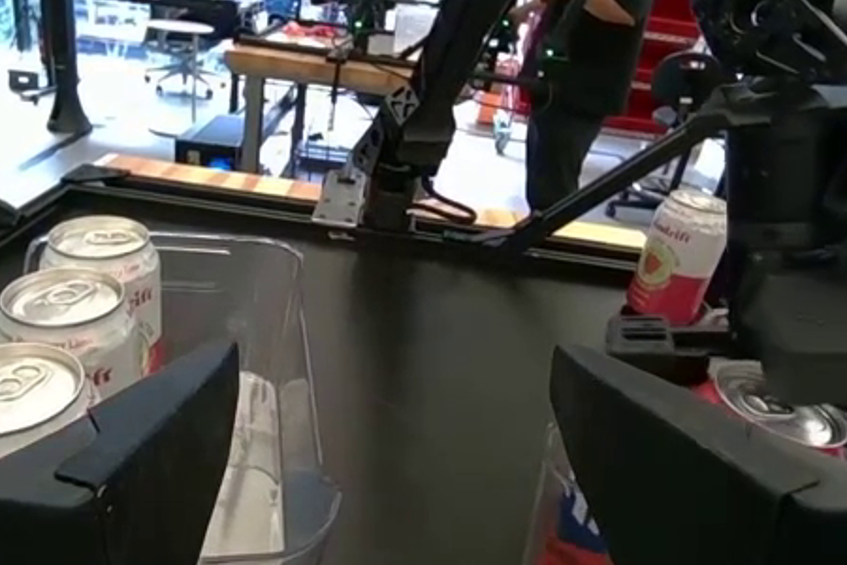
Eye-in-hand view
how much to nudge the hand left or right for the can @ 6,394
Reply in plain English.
I need to move sideways to line up with the can @ 6,394, and the move is 135 mm left.
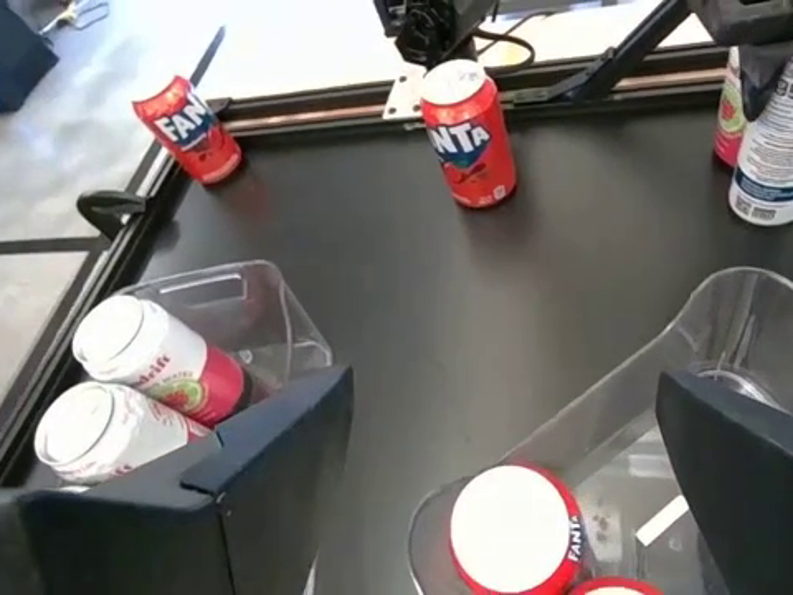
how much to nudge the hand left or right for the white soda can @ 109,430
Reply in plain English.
I need to move sideways to line up with the white soda can @ 109,430, and the move is 230 mm left.
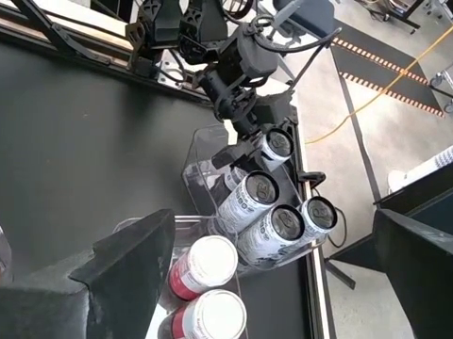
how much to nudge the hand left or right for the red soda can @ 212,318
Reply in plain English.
I need to move sideways to line up with the red soda can @ 212,318, and the move is 48 mm left.
